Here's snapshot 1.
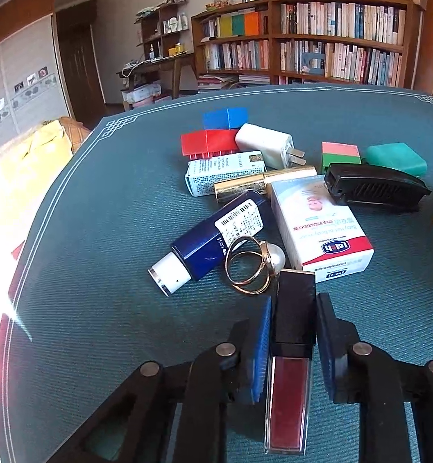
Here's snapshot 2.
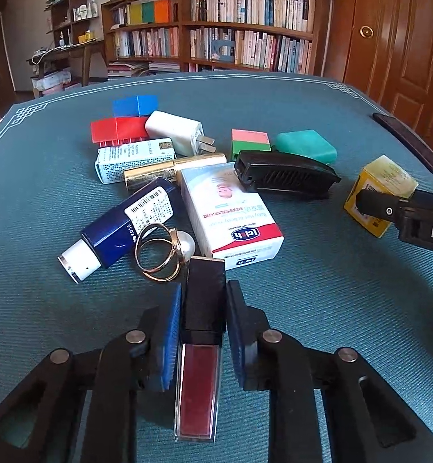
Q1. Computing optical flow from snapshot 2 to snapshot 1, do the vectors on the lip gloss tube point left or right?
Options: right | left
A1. right

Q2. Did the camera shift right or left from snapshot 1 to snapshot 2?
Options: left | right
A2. right

